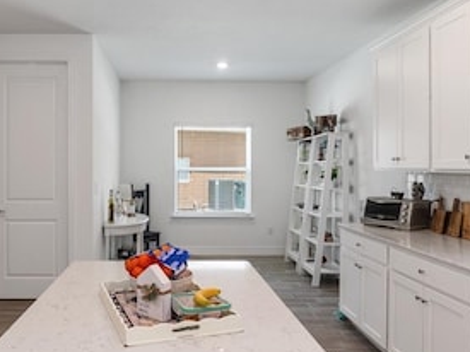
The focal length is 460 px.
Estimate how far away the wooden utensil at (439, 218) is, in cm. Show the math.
Edges: (441, 197), (439, 233)
Physical size ≈ 26.4 cm
Size in the image = √((441 - 439)² + (233 - 197)²) = 36 px
Distance = focal length × physical size / size in the image = 460 × 26.4 / 36 = 337.3 cm
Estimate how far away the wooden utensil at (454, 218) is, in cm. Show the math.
Edges: (458, 198), (453, 236)
Physical size ≈ 26.8 cm
Size in the image = √((458 - 453)² + (236 - 198)²) = 38 px
Distance = focal length × physical size / size in the image = 460 × 26.8 / 38 = 324.4 cm
